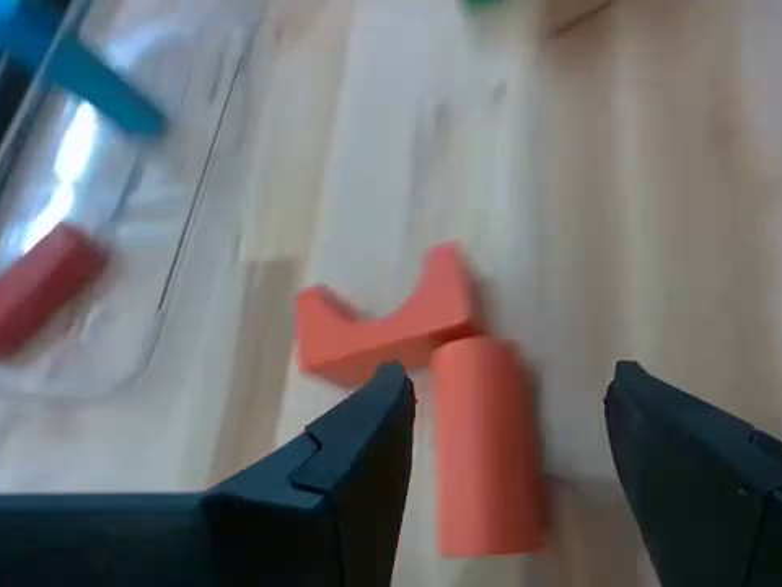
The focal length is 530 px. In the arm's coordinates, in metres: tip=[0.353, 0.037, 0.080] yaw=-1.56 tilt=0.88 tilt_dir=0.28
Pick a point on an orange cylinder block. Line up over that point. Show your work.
Orange cylinder block: at (487, 441)
Going straight down, the gripper lands at: (559, 456)
Error right in the image ≈ -0.017 m
Error up in the image ≈ 0.000 m
Image right, in the arm's axes = (cos(yaw), sin(yaw)) = (cos(-1.56), sin(-1.56)) = (0.011, -1.000)
Image up, in the arm's axes = (-sin(yaw), cos(yaw)) = (1.000, 0.011)
Move = error right · image right + error up · image up = -0.017 · (0.011, -1.000) + 0.000 · (1.000, 0.011) = (0.000, 0.017) m
Goal = tip + move = (0.353, 0.037) + (0.000, 0.017) = (0.353, 0.054) m
Distance to move = √(0.000² + 0.017²) = 0.017 m
Lined up already (within 0.02 m)? 0.017 < 0.02, so yes
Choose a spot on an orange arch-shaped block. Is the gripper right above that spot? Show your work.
Orange arch-shaped block: at (390, 318)
Going straight down, the gripper lands at: (559, 456)
Error right in the image ≈ -0.046 m
Error up in the image ≈ 0.039 m
Image right, in the arm's axes = (cos(yaw), sin(yaw)) = (cos(-1.56), sin(-1.56)) = (0.011, -1.000)
Image up, in the arm's axes = (-sin(yaw), cos(yaw)) = (1.000, 0.011)
Move = error right · image right + error up · image up = -0.046 · (0.011, -1.000) + 0.039 · (1.000, 0.011) = (0.038, 0.046) m
Goal = tip + move = (0.353, 0.037) + (0.038, 0.046) = (0.391, 0.083) m
Distance to move = √(0.038² + 0.046²) = 0.060 m
Lined up (within 0.02 m)? 0.060 ≥ 0.02, so no
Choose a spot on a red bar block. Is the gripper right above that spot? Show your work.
Red bar block: at (23, 294)
Going straight down, the gripper lands at: (559, 456)
Error right in the image ≈ -0.239 m
Error up in the image ≈ 0.084 m
Image right, in the arm's axes = (cos(yaw), sin(yaw)) = (cos(-1.56), sin(-1.56)) = (0.011, -1.000)
Image up, in the arm's axes = (-sin(yaw), cos(yaw)) = (1.000, 0.011)
Move = error right · image right + error up · image up = -0.239 · (0.011, -1.000) + 0.084 · (1.000, 0.011) = (0.081, 0.240) m
Goal = tip + move = (0.353, 0.037) + (0.081, 0.240) = (0.434, 0.277) m
Distance to move = √(0.081² + 0.240²) = 0.253 m
Lined up (within 0.02 m)? 0.253 ≥ 0.02, so no
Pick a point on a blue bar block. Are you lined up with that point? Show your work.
Blue bar block: at (72, 66)
Going straight down, the gripper lands at: (559, 456)
Error right in the image ≈ -0.194 m
Error up in the image ≈ 0.172 m
Image right, in the arm's axes = (cos(yaw), sin(yaw)) = (cos(-1.56), sin(-1.56)) = (0.011, -1.000)
Image up, in the arm's axes = (-sin(yaw), cos(yaw)) = (1.000, 0.011)
Move = error right · image right + error up · image up = -0.194 · (0.011, -1.000) + 0.172 · (1.000, 0.011) = (0.170, 0.196) m
Goal = tip + move = (0.353, 0.037) + (0.170, 0.196) = (0.523, 0.233) m
Distance to move = √(0.170² + 0.196²) = 0.259 m
Lined up (within 0.02 m)? 0.259 ≥ 0.02, so no
